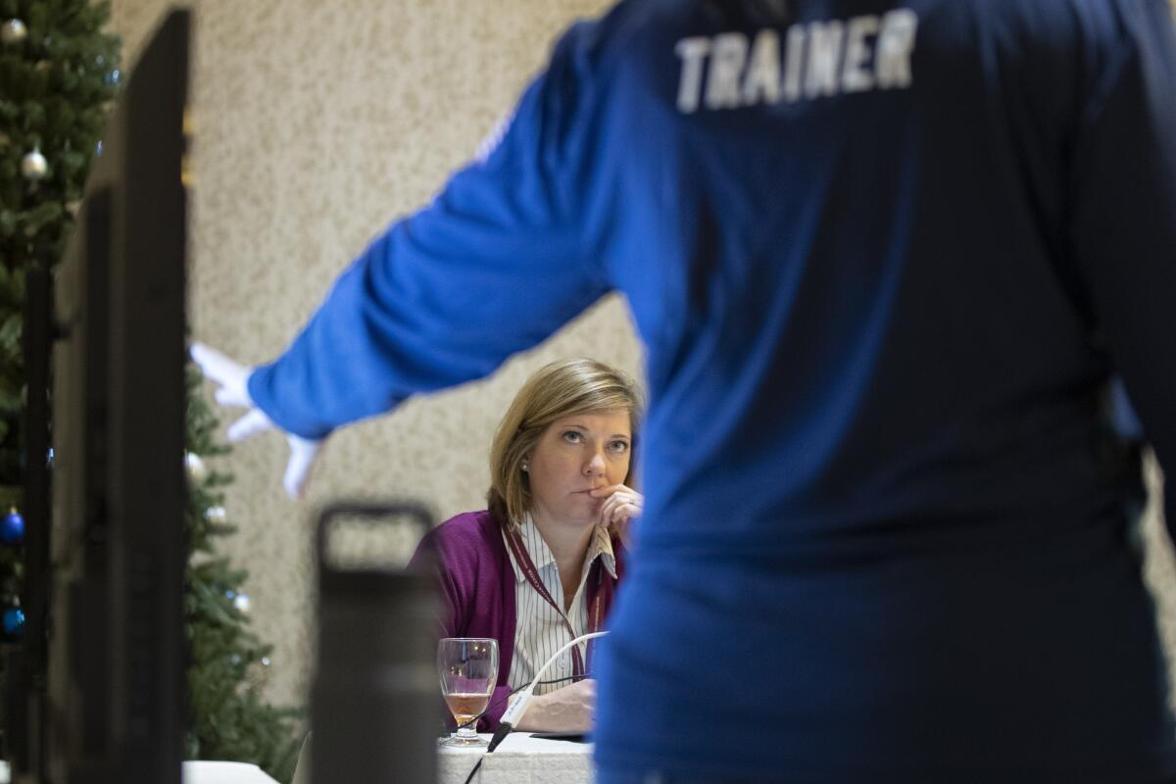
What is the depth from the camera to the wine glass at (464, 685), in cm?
413.7
